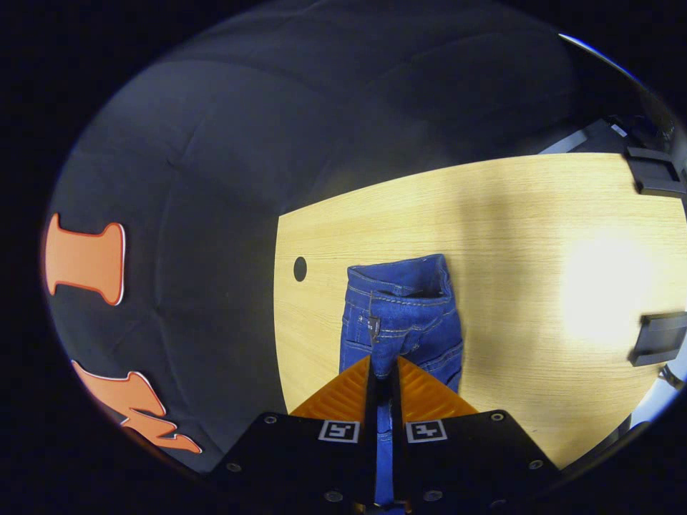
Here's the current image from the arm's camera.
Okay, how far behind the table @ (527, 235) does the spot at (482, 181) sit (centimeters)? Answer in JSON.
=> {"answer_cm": 4.2}
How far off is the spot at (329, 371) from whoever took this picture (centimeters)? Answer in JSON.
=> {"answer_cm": 39.5}
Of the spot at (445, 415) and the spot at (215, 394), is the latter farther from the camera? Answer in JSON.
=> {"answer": true}
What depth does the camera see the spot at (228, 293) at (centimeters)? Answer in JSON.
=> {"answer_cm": 51.8}
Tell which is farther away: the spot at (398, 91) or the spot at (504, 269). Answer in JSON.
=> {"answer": "spot at (398, 91)"}
